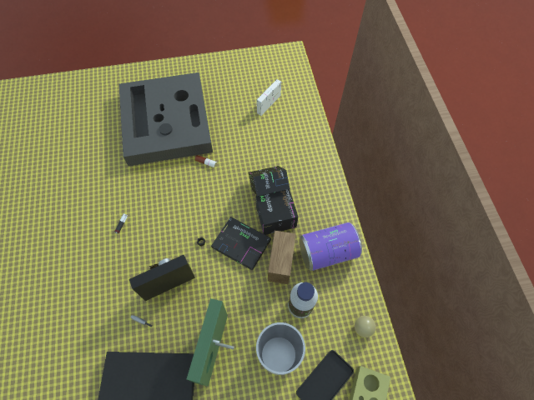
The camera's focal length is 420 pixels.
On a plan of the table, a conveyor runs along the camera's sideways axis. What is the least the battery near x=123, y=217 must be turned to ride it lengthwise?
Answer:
approx. 73°
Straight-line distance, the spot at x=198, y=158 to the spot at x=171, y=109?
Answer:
approx. 14.1 centimetres
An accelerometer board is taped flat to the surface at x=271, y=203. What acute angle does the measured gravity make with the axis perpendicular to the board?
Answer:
approx. 0°
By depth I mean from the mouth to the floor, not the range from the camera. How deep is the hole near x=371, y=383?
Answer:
approx. 1.8 centimetres
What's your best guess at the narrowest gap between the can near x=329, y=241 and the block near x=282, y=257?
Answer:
approx. 0.8 centimetres
